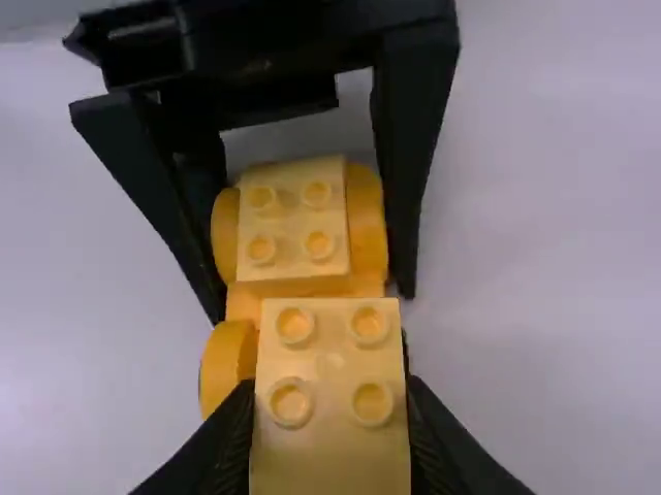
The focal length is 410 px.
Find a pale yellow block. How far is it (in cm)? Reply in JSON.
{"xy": [332, 430], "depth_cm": 8.0}
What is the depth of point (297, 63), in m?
0.11
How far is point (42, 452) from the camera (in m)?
0.14
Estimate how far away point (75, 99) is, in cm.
20.7
